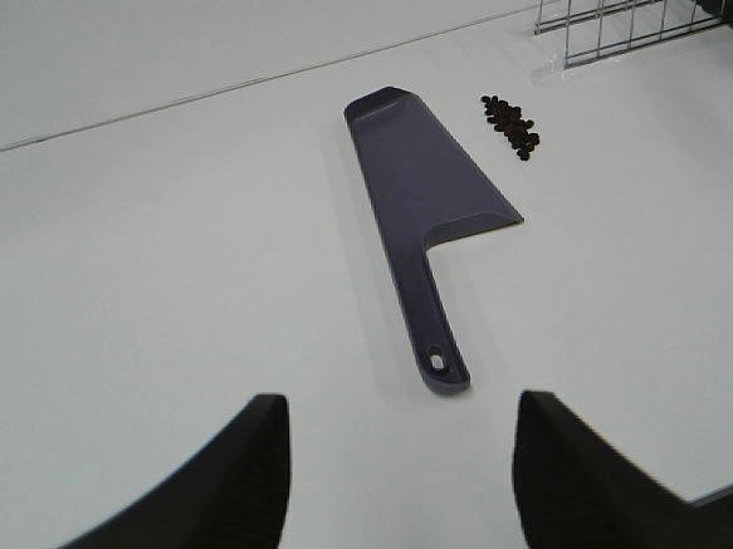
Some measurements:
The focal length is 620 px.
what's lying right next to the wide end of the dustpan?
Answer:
a small pile of dark beans
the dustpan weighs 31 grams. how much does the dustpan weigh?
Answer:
31 grams
how far is the grey dustpan @ (x=425, y=216) off the gripper centerline, left or right? Use a full sentence.
Answer:
The left/right gap between the gripper fingers and the grey dustpan @ (x=425, y=216) measures 27 mm to the right.
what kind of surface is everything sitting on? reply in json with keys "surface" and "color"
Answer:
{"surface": "smooth flat tabletop", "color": "white"}
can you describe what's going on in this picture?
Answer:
a dark grey dustpan lies on a white tabletop, with a little pile of dark brown beans or pellets beside it. part of a wire rack or basket shows at the top right, and two black gripper fingers poke in from the bottom.
